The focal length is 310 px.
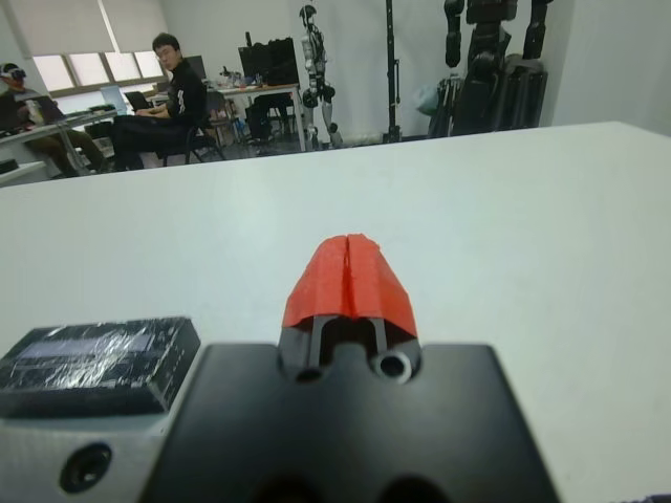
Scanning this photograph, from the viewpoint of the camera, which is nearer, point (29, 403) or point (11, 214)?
point (29, 403)

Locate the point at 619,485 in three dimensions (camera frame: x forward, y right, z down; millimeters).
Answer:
(124, 113, 88)

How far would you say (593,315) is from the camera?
0.205 metres

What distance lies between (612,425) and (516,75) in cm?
232.7

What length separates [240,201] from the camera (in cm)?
45.0

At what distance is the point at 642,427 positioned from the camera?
0.470ft

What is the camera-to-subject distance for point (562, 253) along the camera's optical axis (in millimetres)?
271

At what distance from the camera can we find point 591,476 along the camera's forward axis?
0.129 meters

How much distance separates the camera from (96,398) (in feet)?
0.560

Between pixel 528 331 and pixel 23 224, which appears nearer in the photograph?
pixel 528 331

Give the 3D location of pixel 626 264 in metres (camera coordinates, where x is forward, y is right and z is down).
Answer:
(0.249, 0.226, -0.006)

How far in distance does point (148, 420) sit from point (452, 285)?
0.720 ft

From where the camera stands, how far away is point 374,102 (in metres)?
3.123

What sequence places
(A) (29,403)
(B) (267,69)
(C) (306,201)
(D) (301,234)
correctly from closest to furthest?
(A) (29,403) → (D) (301,234) → (C) (306,201) → (B) (267,69)

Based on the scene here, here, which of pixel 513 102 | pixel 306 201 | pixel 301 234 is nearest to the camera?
pixel 301 234

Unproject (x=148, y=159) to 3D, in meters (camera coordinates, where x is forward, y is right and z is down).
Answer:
(2.313, -1.464, -0.830)

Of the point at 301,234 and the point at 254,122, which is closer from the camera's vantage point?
the point at 301,234

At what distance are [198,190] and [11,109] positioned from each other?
7.519ft

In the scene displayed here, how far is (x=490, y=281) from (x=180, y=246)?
314mm

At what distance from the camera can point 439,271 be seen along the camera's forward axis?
0.862 feet

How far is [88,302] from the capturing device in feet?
0.880

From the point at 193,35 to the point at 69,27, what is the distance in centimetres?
114.8

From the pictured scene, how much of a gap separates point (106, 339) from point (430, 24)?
11.328 feet
